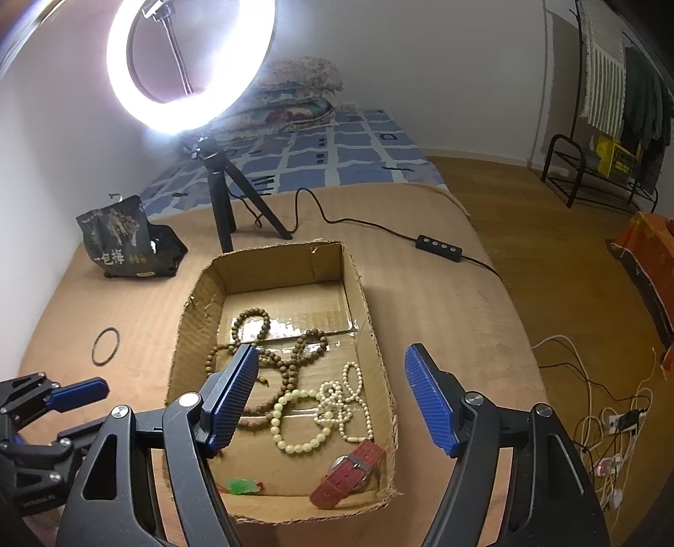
Input: What is the depth value of the shallow cardboard box at (193, 302)?
Output: 24.7 cm
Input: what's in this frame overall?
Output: A robot's black and blue grippers are over a tan-covered surface with an open box of jewelry, a lit ring light and a dark pouch, with a bed and a clothes rack behind.
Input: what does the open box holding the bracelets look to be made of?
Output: Corrugated cardboard
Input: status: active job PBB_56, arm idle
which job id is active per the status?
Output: PBB_56
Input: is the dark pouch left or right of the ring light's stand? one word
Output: Left
Input: the red-strap watch at (350, 470) further from lens than the black snack bag at (127, 239)
Reply YES or NO.
Output: NO
